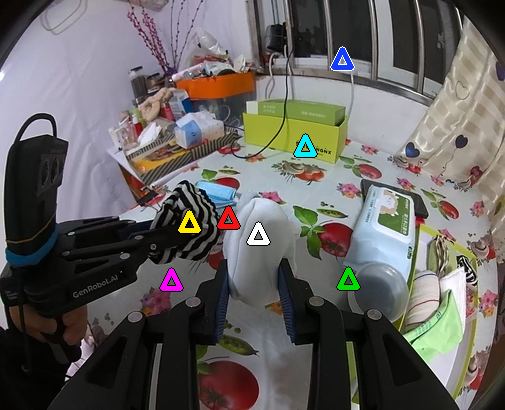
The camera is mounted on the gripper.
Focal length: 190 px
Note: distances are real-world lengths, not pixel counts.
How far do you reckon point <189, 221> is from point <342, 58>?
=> 26.4 inches.
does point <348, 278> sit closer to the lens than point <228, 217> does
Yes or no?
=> Yes.
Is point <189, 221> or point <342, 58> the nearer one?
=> Point <189, 221>.
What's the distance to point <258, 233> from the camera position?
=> 4.3 inches.
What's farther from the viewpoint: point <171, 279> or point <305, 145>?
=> Point <305, 145>.
